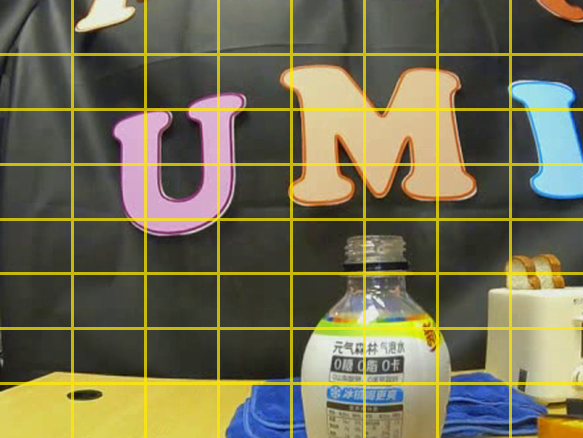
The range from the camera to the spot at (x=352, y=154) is 78.4cm.
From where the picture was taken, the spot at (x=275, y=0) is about 86.6cm away.
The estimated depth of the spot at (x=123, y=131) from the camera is 79.7cm.
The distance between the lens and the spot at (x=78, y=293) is 71.2cm.
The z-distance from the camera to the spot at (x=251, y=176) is 78.0cm.
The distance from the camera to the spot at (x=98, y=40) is 83.9cm.
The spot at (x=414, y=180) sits 77.8cm from the camera.
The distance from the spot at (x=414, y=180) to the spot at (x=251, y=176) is 30.5cm.
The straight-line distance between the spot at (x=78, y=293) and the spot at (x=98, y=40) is 65.5cm.
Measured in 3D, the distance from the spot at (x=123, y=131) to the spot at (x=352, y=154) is 45.5cm.
